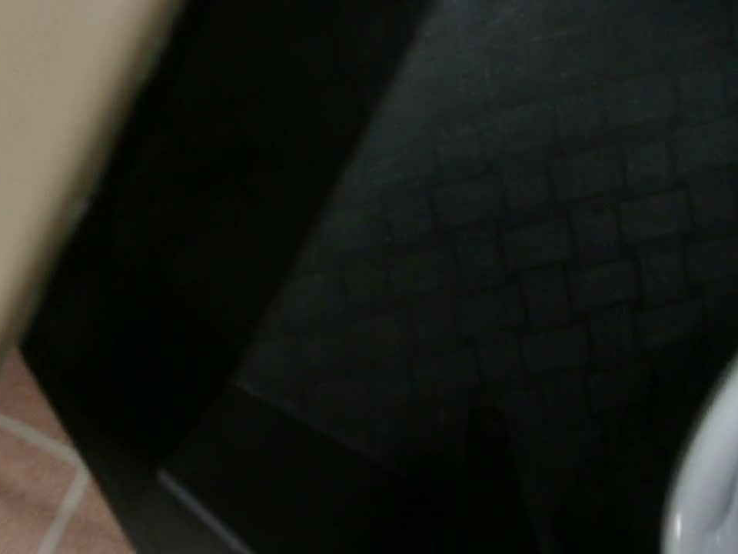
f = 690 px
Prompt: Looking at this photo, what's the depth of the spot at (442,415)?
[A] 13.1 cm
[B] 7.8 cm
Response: [A] 13.1 cm

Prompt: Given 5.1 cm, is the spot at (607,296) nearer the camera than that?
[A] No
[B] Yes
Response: [A] No

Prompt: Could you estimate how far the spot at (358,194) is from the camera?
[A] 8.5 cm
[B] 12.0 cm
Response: [B] 12.0 cm

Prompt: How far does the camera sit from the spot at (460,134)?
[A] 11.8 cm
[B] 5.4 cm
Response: [A] 11.8 cm

